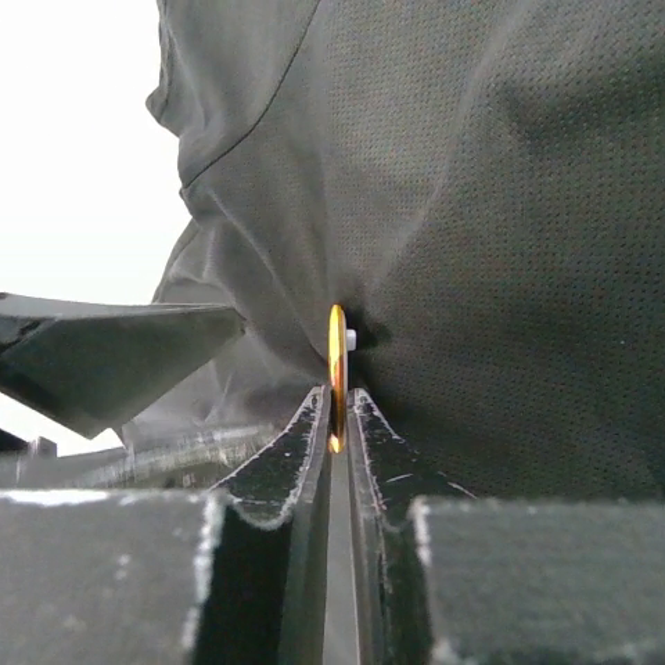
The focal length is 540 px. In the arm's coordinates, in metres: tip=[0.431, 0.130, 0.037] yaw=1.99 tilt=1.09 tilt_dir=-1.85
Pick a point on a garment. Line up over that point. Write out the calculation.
Garment: pixel (527, 187)
Where the gripper would land: (389, 385)
Gap right in the picture ~ 0.045 m
Gap up in the picture ~ 0.056 m
Picture right, in the arm's axes = (cos(yaw), sin(yaw)) = (cos(1.99), sin(1.99)) = (-0.407, 0.913)
Picture up, in the arm's axes = (-sin(yaw), cos(yaw)) = (-0.913, -0.407)
Move = gap right * picture right + gap up * picture up = 0.045 * (-0.407, 0.913) + 0.056 * (-0.913, -0.407) = (-0.069, 0.018) m
Target = tip + move = (0.431, 0.130) + (-0.069, 0.018) = (0.362, 0.148) m
Length of the move = sqrt((-0.069)**2 + 0.018**2) = 0.071 m
Already lined up (within 0.02 m)? 0.071 >= 0.02, so no
